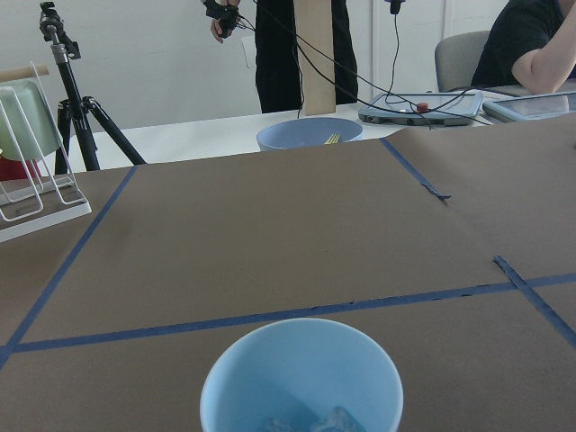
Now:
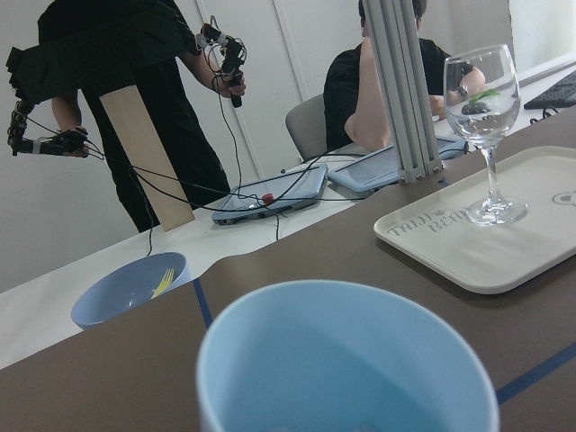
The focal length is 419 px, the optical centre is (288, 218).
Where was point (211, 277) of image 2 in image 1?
[399, 139]
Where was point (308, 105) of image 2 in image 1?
[463, 39]
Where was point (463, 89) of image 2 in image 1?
out of view
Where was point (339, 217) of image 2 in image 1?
[527, 124]
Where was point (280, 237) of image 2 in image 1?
hidden
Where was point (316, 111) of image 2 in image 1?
[469, 47]
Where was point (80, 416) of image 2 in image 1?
[300, 196]
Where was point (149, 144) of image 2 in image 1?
[322, 25]
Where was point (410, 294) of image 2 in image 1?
out of view
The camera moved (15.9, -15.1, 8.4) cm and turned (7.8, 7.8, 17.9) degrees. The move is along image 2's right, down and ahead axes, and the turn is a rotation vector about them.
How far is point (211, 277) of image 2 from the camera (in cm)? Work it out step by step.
Same point in image 1: (399, 139)
Lens distortion: small
Corrected for the turn = (399, 139) rotated by (-7.8, -7.8, -17.9) degrees = (319, 177)
Parallax in x = 319 - 211 = 108 px
Pixels from centre = 319 - 288 = 31 px
Depth = (focal length * move right - pixels from centre * move ahead) / parallax = (419 * 15.9 - 31 * 8.4) / 108 = (6662.1 - 260.4) / 108 = 6401.7 / 108 = 59.3 cm
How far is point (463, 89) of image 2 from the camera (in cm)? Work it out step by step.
Same point in image 1: out of view, so can't triangulate
Depth ~ 45.0 cm
